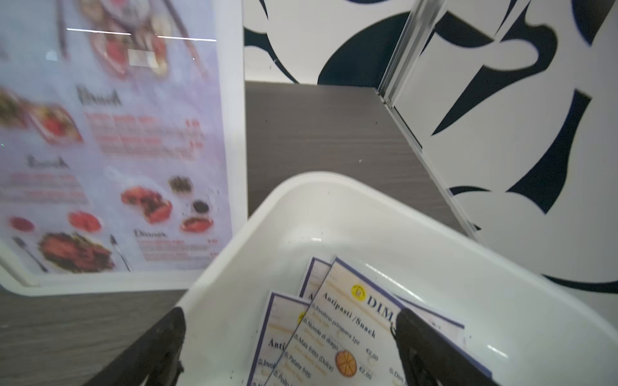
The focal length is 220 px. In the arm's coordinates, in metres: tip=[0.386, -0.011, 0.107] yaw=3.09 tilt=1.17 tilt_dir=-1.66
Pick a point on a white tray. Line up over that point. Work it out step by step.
White tray: pixel (334, 181)
Where the gripper would land: (287, 346)
Error right in the picture ~ 0.028 m
Error up in the picture ~ 0.091 m
Picture right, in the arm's axes = (cos(yaw), sin(yaw)) = (cos(3.09), sin(3.09)) = (-0.999, 0.052)
Picture up, in the arm's axes = (-sin(yaw), cos(yaw)) = (-0.052, -0.999)
Move = error right * picture right + error up * picture up = 0.028 * (-0.999, 0.052) + 0.091 * (-0.052, -0.999) = (-0.033, -0.089) m
New position = tip + move = (0.386, -0.011) + (-0.033, -0.089) = (0.353, -0.100) m
Length of the move = sqrt((-0.033)**2 + (-0.089)**2) = 0.095 m
Lined up before the move (within 0.02 m)? 0.095 >= 0.02, so no
